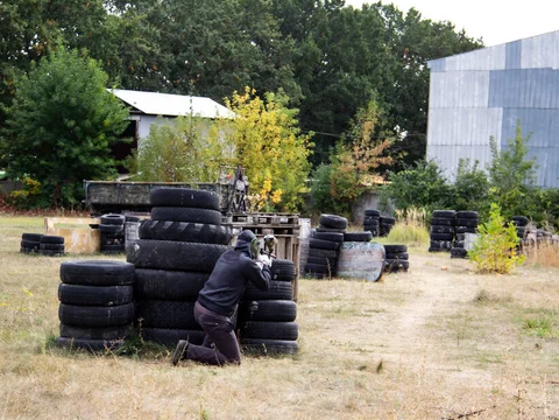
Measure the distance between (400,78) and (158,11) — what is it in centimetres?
2030

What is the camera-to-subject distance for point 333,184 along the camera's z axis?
47201 millimetres

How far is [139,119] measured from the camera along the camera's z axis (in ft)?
144

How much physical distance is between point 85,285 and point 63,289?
0.23 metres

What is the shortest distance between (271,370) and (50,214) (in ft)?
107

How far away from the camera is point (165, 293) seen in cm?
930

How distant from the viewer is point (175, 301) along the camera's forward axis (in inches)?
368

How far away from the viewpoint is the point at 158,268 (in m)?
9.36

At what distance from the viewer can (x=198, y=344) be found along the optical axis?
9253 mm

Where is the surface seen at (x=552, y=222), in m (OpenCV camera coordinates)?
(11.59, 0.52, 37.02)

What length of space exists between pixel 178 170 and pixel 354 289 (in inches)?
795

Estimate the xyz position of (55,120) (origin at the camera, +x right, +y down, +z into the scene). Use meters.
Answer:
(-10.71, -4.26, 41.74)

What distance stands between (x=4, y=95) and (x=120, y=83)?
26.8ft

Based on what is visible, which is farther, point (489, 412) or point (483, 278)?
point (483, 278)

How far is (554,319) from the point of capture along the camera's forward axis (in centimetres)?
1331

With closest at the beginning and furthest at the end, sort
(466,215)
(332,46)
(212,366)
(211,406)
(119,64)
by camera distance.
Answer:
(211,406), (212,366), (466,215), (119,64), (332,46)

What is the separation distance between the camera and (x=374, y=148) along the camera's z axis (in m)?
48.7

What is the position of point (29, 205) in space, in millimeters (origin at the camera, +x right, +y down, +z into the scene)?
(-12083, -198, 42298)

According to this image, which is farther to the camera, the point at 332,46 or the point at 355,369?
the point at 332,46

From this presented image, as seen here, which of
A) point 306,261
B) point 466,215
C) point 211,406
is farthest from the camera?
point 466,215

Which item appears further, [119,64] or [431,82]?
[119,64]

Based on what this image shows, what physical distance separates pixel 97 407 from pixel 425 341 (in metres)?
5.50

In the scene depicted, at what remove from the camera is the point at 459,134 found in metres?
42.5
